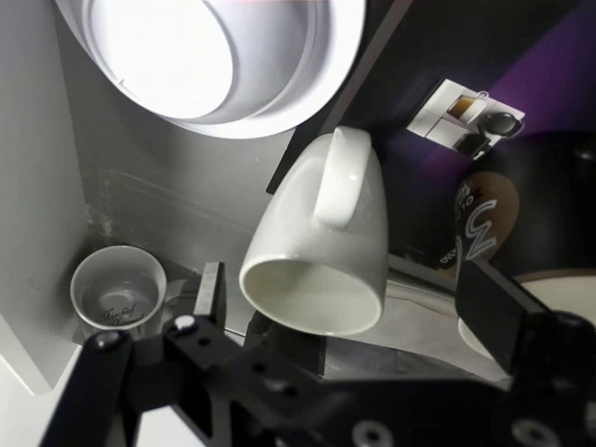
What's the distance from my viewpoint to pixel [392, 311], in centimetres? The estimated depth of pixel [392, 311] from the camera is 36.3 centimeters.
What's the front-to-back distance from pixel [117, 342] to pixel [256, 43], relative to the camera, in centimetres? Relative to the camera, pixel [256, 43] is deeper than pixel [117, 342] by 7.7 centimeters.
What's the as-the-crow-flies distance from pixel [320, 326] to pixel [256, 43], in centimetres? The segment joining pixel [320, 326] and pixel [256, 43] has a length of 14.4 centimeters.
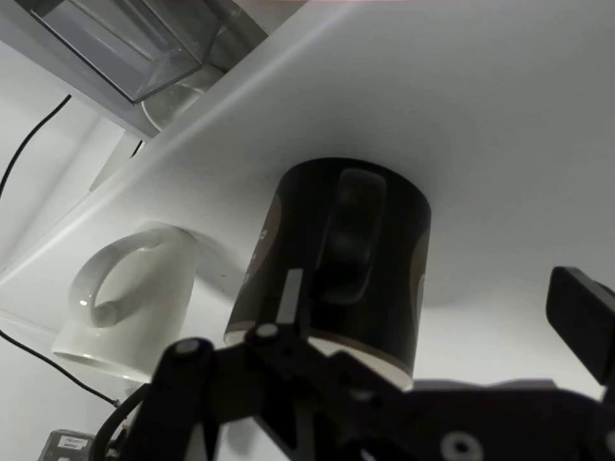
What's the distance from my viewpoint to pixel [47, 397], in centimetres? The estimated depth of pixel [47, 397] from the camera is 92.3 centimeters.
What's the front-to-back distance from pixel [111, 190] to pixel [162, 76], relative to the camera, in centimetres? Relative to the camera, pixel [162, 76] is deeper than pixel [111, 190] by 6.5 centimeters.
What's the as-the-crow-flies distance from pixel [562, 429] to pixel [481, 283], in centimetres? The segment joining pixel [562, 429] and pixel [481, 283] has a length of 22.1 centimeters.
